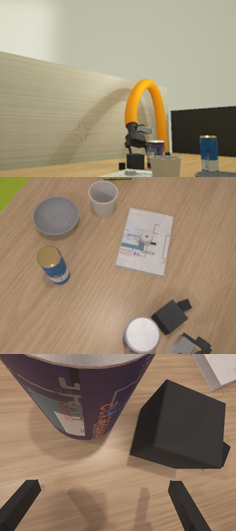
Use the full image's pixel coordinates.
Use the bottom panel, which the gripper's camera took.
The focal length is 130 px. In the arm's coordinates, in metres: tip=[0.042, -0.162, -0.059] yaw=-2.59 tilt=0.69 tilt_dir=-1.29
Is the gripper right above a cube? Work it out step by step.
Cube: pixel (180, 428)
Spot straight below the gripper: (100, 480)
Gap right in the image ≈ 0.053 m
Gap up in the image ≈ 0.041 m
Image right, in the arm's axes = (cos(yaw), sin(yaw)) = (cos(-2.59), sin(-2.59)) = (-0.852, -0.524)
Image up, in the arm's axes = (-sin(yaw), cos(yaw)) = (0.524, -0.852)
Move = gap right × image right + gap up × image up = 0.053 × (-0.852, -0.524) + 0.041 × (0.524, -0.852) = (-0.024, -0.063) m
Goal = tip + move = (0.042, -0.162) + (-0.024, -0.063) = (0.018, -0.225) m
Distance to move = √((-0.024)² + (-0.063)²) = 0.067 m
Lined up (within 0.02 m)? 0.067 ≥ 0.02, so no
